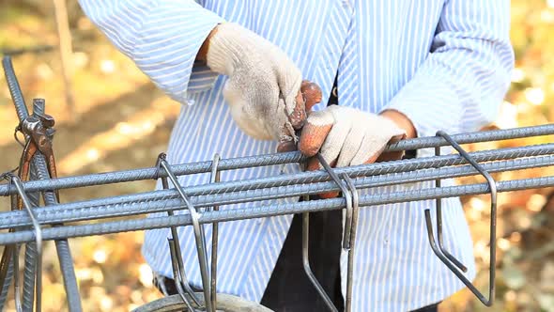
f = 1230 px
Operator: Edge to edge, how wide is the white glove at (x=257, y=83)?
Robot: The white glove at (x=257, y=83) measures 0.10 meters across.
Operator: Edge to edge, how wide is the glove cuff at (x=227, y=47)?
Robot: The glove cuff at (x=227, y=47) measures 0.07 meters across.
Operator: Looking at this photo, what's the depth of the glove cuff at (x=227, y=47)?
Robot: The camera's distance to the glove cuff at (x=227, y=47) comes out to 1.60 meters.
